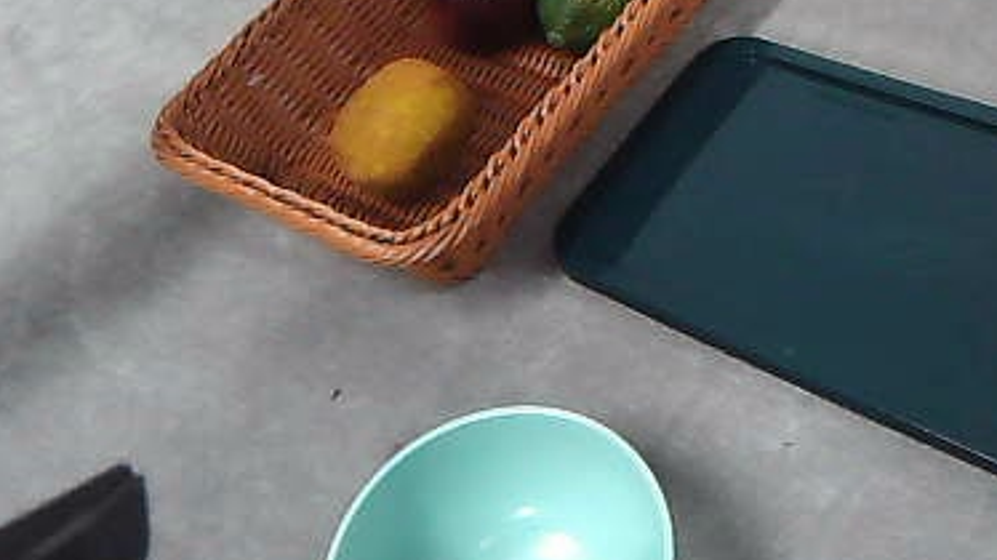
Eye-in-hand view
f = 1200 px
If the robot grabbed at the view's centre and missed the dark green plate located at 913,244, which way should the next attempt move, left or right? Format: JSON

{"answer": "right"}

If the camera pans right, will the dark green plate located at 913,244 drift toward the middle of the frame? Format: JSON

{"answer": "yes"}

